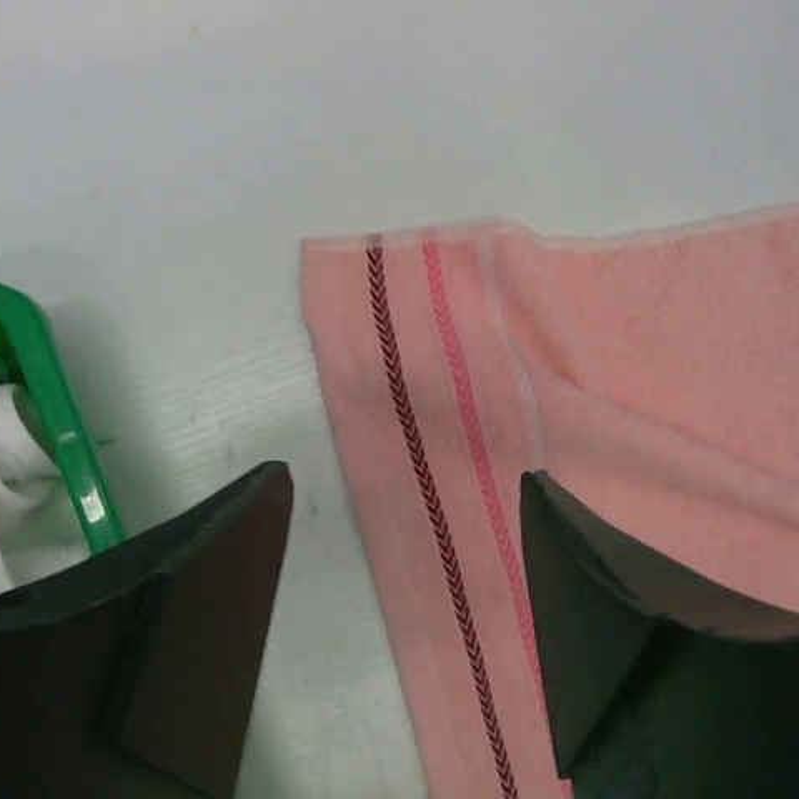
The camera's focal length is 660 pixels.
What lateral offset separates the pink towel at [736, 383] from the gripper's fingertips in centimeters? Positive means right.
17.0

How far must you still advance to be level with the pink towel at [736, 383] in centimeters?
15.2

